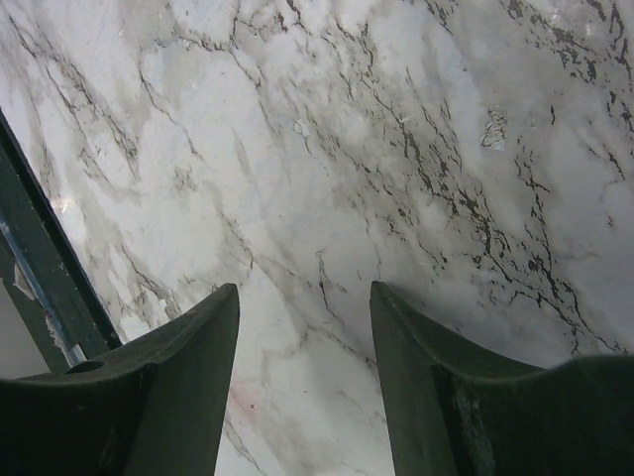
I want to know how far the spot at (353, 399) is from the camera. Report lengths in centimetres.
=> It's about 17.6 centimetres away.
depth of the spot at (424, 222)
Report lengths in centimetres.
=> Maybe 13.4 centimetres.
Are the camera and the spot at (291, 384) separated by more than 11 centimetres?
=> yes
Depth reading at the spot at (499, 376), in centimetres?
=> Roughly 6.3 centimetres from the viewpoint.
Estimate the camera's range to the spot at (180, 191). Report lengths in centimetres.
=> I'd estimate 19.6 centimetres.
Please determine how far apart the spot at (499, 376) and the spot at (618, 242) are. Report lengths in centimetres.
=> roughly 7.3 centimetres
